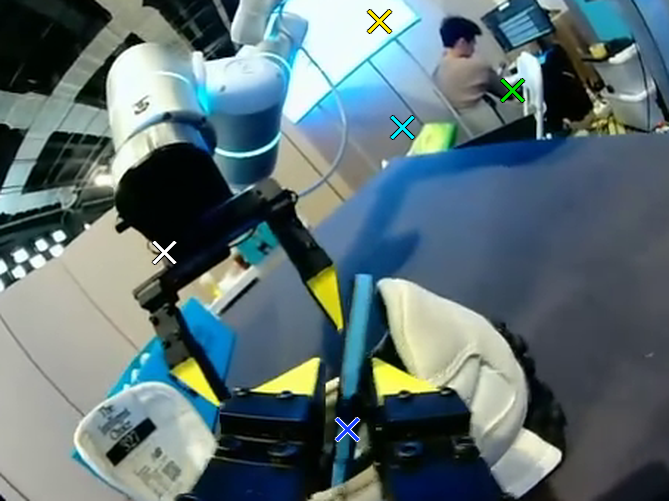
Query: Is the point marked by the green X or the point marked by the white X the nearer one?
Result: the point marked by the white X
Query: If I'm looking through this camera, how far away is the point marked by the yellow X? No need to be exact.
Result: around 5 feet
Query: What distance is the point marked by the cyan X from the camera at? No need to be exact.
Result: around 7 feet
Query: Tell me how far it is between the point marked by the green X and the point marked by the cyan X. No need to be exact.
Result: around 3 feet
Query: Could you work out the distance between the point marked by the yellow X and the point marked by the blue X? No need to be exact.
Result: around 6 feet
